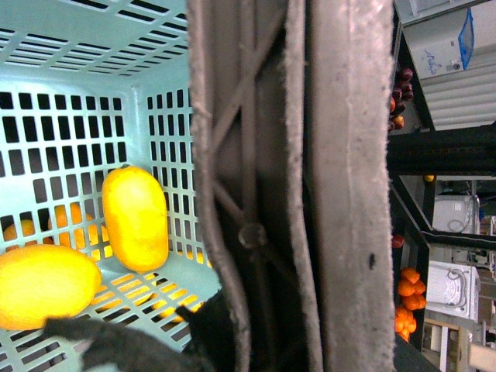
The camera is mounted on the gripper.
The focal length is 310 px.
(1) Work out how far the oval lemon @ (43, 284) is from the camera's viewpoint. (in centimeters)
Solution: roughly 23.3 centimeters
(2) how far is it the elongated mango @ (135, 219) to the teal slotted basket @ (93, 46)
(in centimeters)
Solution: roughly 15.2 centimeters
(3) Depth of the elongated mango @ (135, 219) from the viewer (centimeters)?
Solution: roughly 29.6 centimeters
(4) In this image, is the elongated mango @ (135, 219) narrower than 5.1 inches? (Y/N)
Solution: Y
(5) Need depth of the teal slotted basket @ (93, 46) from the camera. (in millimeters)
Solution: roughly 215 millimeters
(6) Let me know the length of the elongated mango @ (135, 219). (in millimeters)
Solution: roughly 107 millimeters
